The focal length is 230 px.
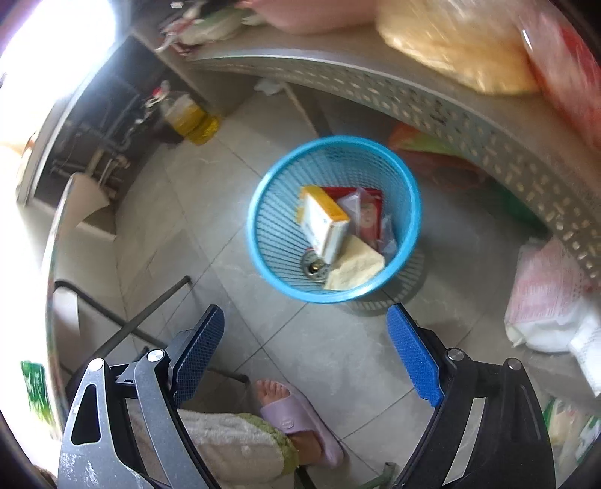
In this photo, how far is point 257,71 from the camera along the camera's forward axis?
0.927ft

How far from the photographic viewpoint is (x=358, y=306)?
1.467 ft

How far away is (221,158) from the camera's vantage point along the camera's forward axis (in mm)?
773

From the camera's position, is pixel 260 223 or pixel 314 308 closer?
pixel 260 223

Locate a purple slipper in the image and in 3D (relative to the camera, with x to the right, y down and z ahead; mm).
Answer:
[297,421], at (-24, 357, 371)

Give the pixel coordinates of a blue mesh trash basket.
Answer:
[271,241]

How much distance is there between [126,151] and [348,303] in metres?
1.53

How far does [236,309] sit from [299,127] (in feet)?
1.86

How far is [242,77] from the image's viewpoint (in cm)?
75.9

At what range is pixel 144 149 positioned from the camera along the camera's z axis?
3.600 feet

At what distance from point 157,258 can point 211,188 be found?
0.37 meters

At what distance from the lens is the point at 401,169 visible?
0.27 metres

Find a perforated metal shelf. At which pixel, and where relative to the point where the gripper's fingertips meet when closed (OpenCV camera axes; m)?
(451, 109), offset (0.092, -0.126, -0.020)

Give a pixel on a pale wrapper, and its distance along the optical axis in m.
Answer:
[355,269], 0.318 m

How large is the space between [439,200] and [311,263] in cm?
30.6

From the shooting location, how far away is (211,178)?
761 millimetres

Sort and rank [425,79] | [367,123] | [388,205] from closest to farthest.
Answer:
[425,79], [388,205], [367,123]

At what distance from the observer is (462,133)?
0.378 feet

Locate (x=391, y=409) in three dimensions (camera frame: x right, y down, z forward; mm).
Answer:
(165, 325, 356)

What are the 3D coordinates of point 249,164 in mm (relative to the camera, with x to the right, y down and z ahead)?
(-191, -268, 693)

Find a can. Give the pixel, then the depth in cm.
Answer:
(316, 265), 39.0 cm

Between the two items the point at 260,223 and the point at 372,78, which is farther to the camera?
the point at 260,223
